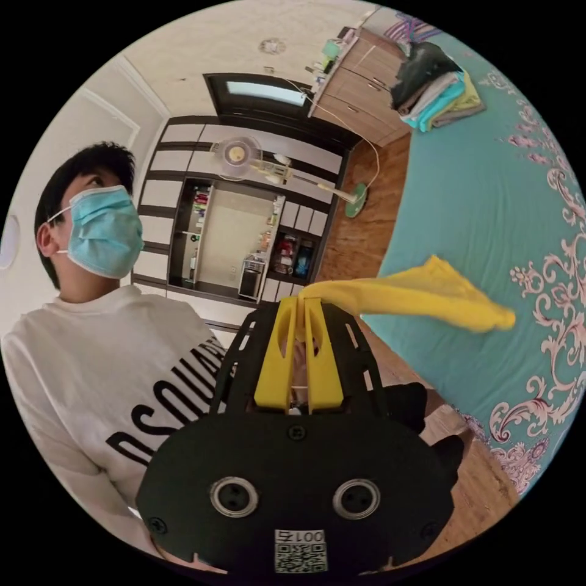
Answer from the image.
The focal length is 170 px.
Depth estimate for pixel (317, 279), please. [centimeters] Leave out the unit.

279.2

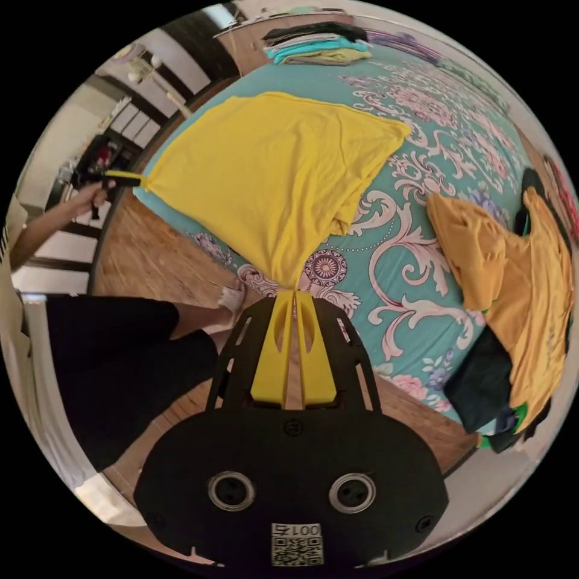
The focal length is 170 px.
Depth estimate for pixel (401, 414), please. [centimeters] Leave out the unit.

77.3

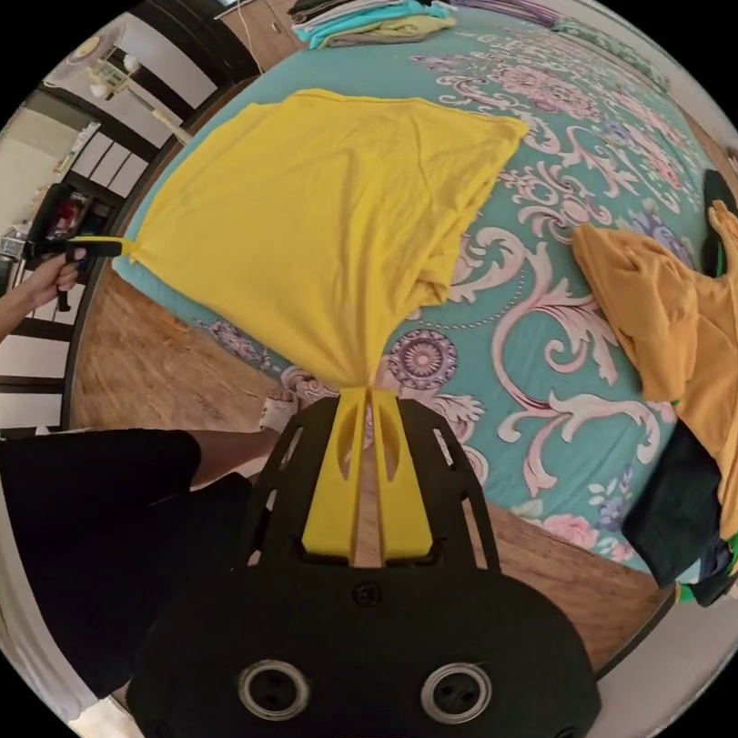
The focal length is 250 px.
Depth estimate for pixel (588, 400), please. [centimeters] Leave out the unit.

18.5

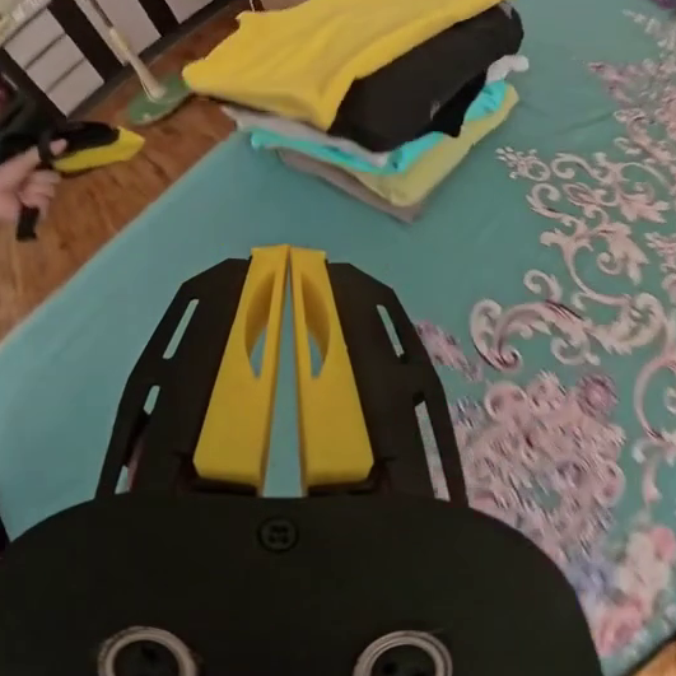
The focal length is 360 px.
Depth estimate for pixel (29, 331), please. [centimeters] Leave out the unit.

49.9

